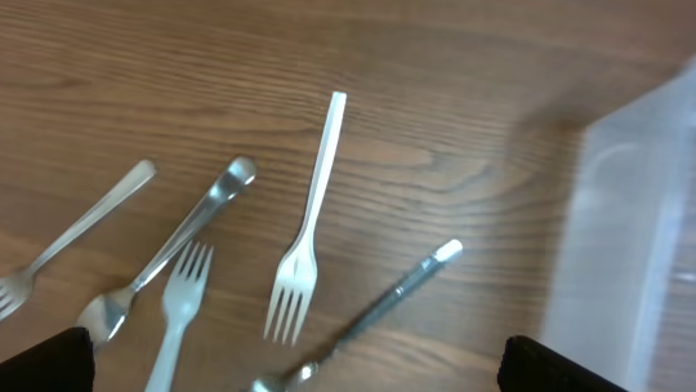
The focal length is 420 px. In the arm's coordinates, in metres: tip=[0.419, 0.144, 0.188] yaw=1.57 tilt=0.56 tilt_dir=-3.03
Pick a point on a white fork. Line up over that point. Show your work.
White fork: at (295, 277)
Spot straight below the gripper: (316, 278)
Error right in the image ≈ -0.014 m
Error up in the image ≈ 0.000 m
Image right, in the arm's axes = (cos(yaw), sin(yaw)) = (cos(1.57), sin(1.57)) = (0.001, 1.000)
Image up, in the arm's axes = (-sin(yaw), cos(yaw)) = (-1.000, 0.001)
Move = error right × image right + error up × image up = -0.014 × (0.001, 1.000) + 0.000 × (-1.000, 0.001) = (0.000, -0.014) m
Target = tip + move = (0.419, 0.144) + (0.000, -0.014) = (0.419, 0.130) m
Distance to move = √(0.000² + (-0.014)²) = 0.014 m
Lined up already (within 0.02 m)? 0.014 < 0.02, so yes
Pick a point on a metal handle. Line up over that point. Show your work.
Metal handle: at (236, 178)
Spot straight below the gripper: (316, 278)
Error right in the image ≈ -0.055 m
Error up in the image ≈ 0.067 m
Image right, in the arm's axes = (cos(yaw), sin(yaw)) = (cos(1.57), sin(1.57)) = (0.001, 1.000)
Image up, in the arm's axes = (-sin(yaw), cos(yaw)) = (-1.000, 0.001)
Move = error right × image right + error up × image up = -0.055 × (0.001, 1.000) + 0.067 × (-1.000, 0.001) = (-0.067, -0.055) m
Target = tip + move = (0.419, 0.144) + (-0.067, -0.055) = (0.352, 0.089) m
Distance to move = √((-0.067)² + (-0.055)²) = 0.087 m
Lined up already (within 0.02 m)? 0.087 ≥ 0.02, so no
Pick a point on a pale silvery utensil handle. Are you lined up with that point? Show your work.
Pale silvery utensil handle: at (141, 173)
Spot straight below the gripper: (316, 278)
Error right in the image ≈ -0.124 m
Error up in the image ≈ 0.071 m
Image right, in the arm's axes = (cos(yaw), sin(yaw)) = (cos(1.57), sin(1.57)) = (0.001, 1.000)
Image up, in the arm's axes = (-sin(yaw), cos(yaw)) = (-1.000, 0.001)
Move = error right × image right + error up × image up = -0.124 × (0.001, 1.000) + 0.071 × (-1.000, 0.001) = (-0.071, -0.124) m
Target = tip + move = (0.419, 0.144) + (-0.071, -0.124) = (0.348, 0.020) m
Distance to move = √((-0.071)² + (-0.124)²) = 0.143 m
Lined up (within 0.02 m)? 0.143 ≥ 0.02, so no
